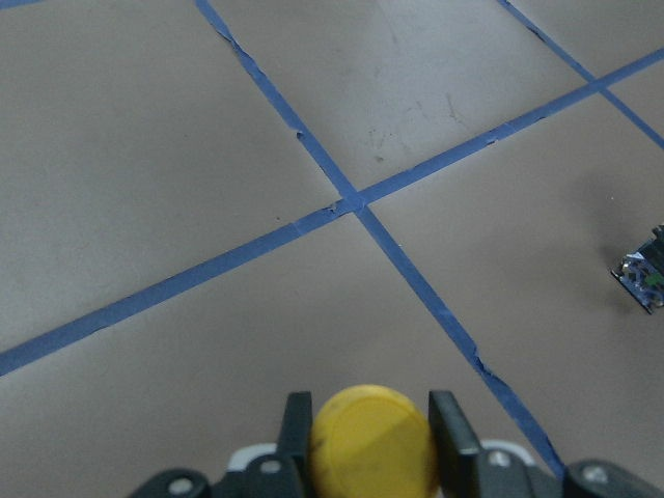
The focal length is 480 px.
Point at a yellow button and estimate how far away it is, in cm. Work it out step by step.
Location: (371, 440)
Endpoints: (310, 441), (433, 441)
Size in the image = 433 - 310 = 123 px
Actual size ≈ 3.5 cm
Depth = focal length × actual size / size in the image = 480 × 3.5 / 123 = 13.7 cm
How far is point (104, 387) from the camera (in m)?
0.210
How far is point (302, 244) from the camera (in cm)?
26.1
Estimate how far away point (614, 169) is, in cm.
33.0
